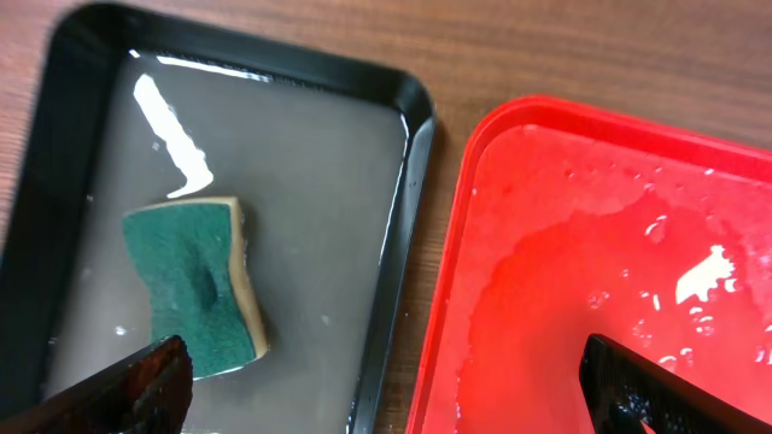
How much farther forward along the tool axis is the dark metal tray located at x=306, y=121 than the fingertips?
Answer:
Roughly 6.3 in ahead of the tips.
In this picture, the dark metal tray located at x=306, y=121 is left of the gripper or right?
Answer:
Left.
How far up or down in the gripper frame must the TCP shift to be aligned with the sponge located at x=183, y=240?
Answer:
Move 0.9 in down.
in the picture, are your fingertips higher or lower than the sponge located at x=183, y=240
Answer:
The fingertips are lower in the picture.
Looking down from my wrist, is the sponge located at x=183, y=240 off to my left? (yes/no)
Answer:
yes
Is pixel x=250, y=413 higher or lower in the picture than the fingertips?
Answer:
Pixel x=250, y=413 is lower in the picture.
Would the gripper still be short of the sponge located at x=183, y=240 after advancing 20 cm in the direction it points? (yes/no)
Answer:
no
